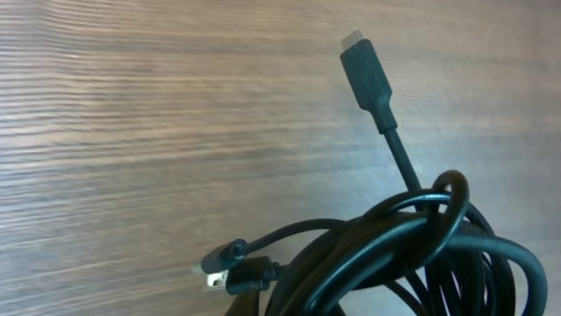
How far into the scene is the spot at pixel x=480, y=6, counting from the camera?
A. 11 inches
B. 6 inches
A
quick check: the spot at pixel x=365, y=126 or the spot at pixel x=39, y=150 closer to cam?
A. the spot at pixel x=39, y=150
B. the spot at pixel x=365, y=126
A
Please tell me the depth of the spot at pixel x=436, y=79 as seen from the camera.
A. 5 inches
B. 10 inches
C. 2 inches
B
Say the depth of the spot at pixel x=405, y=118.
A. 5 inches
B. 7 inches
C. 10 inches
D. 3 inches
C
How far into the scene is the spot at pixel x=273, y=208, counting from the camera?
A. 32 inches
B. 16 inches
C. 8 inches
C
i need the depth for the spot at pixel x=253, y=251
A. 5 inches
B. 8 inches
B
